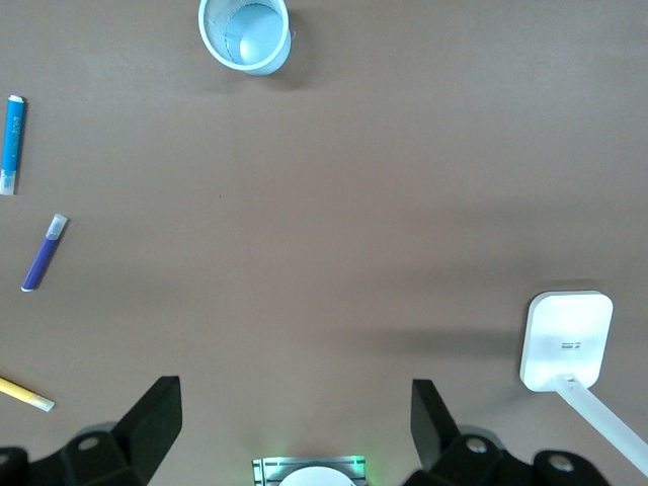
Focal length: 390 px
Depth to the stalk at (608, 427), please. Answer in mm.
It's 513 mm away.
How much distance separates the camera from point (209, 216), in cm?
About 55.2 cm from the camera.
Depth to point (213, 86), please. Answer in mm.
Close to 501 mm.
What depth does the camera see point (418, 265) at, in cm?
Around 57.8 cm.
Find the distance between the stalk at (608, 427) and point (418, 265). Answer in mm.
Around 323 mm.
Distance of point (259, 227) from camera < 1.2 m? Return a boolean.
True
